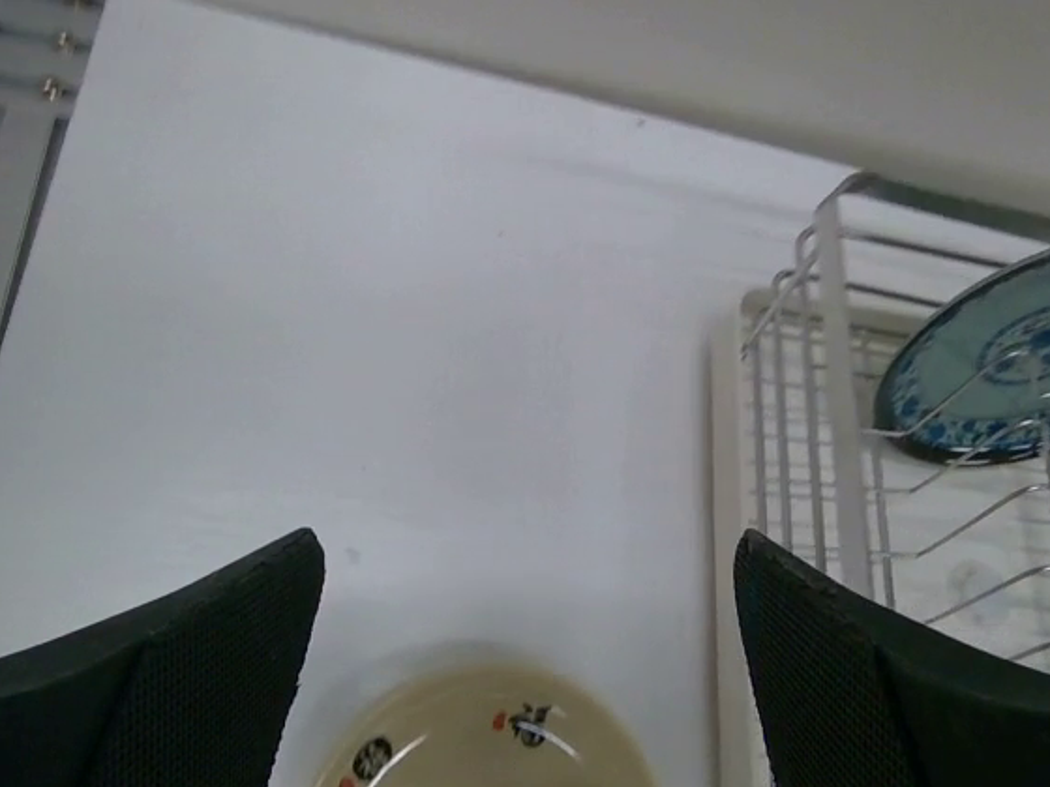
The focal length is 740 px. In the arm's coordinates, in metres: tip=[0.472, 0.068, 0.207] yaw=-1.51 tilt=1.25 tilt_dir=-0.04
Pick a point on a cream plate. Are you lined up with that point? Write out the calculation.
Cream plate: pixel (492, 782)
Spot straight below the gripper: (418, 636)
Error right in the picture: about 0.035 m
Error up in the picture: about -0.058 m
Picture right, in the arm's axes = (cos(yaw), sin(yaw)) = (cos(-1.51), sin(-1.51)) = (0.061, -0.998)
Picture up, in the arm's axes = (-sin(yaw), cos(yaw)) = (0.998, 0.061)
Move = error right * picture right + error up * picture up = 0.035 * (0.061, -0.998) + (-0.058) * (0.998, 0.061) = (-0.056, -0.038) m
New position = tip + move = (0.472, 0.068) + (-0.056, -0.038) = (0.416, 0.030) m
Distance to move = sqrt((-0.056)^2 + (-0.038)^2) = 0.068 m
Lined up (within 0.02 m)? 0.068 >= 0.02, so no
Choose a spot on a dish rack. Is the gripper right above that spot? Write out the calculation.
Dish rack: pixel (1022, 561)
Spot straight below the gripper: (418, 636)
Error right in the picture: about 0.315 m
Error up in the picture: about 0.047 m
Picture right, in the arm's axes = (cos(yaw), sin(yaw)) = (cos(-1.51), sin(-1.51)) = (0.061, -0.998)
Picture up, in the arm's axes = (-sin(yaw), cos(yaw)) = (0.998, 0.061)
Move = error right * picture right + error up * picture up = 0.315 * (0.061, -0.998) + 0.047 * (0.998, 0.061) = (0.066, -0.312) m
New position = tip + move = (0.472, 0.068) + (0.066, -0.312) = (0.538, -0.244) m
Distance to move = sqrt(0.066^2 + (-0.312)^2) = 0.319 m
Lined up (within 0.02 m)? 0.319 >= 0.02, so no
